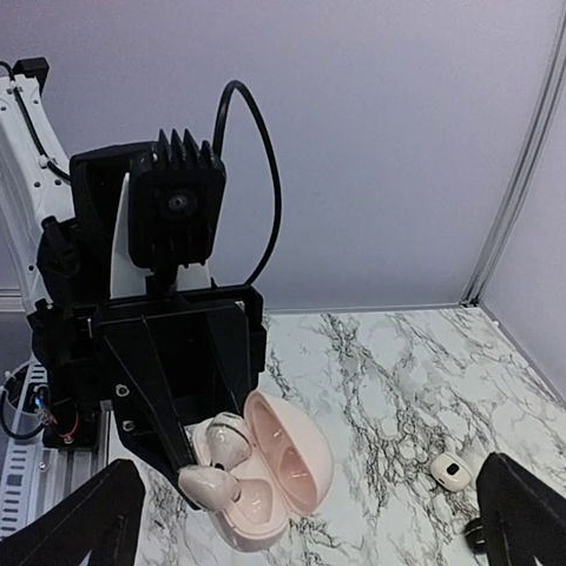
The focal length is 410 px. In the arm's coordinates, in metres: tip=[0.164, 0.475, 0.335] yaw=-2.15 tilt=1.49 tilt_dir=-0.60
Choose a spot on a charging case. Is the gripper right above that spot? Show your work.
Charging case: at (277, 473)
Where the gripper would land: (295, 528)
Gap right in the image ≈ -0.007 m
Gap up in the image ≈ 0.018 m
Image right, in the arm's axes = (cos(yaw), sin(yaw)) = (cos(-2.15), sin(-2.15)) = (-0.547, -0.837)
Image up, in the arm's axes = (-sin(yaw), cos(yaw)) = (0.837, -0.547)
Move = gap right × image right + gap up × image up = -0.007 × (-0.547, -0.837) + 0.018 × (0.837, -0.547) = (0.019, -0.004) m
Target = tip + move = (0.164, 0.475) + (0.019, -0.004) = (0.183, 0.471) m
Length of the move = √(0.019² + (-0.004)²) = 0.019 m
Lined up (within 0.02 m)? 0.019 < 0.02, so yes
